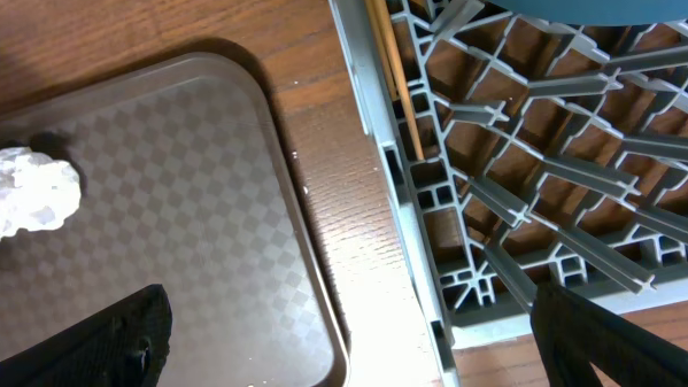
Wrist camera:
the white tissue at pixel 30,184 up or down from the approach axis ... Down.
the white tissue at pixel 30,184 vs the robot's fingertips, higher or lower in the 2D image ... Higher.
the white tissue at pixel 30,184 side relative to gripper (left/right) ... Left.
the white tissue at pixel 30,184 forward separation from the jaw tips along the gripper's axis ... 0.176 metres.
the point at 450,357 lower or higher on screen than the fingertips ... Lower.
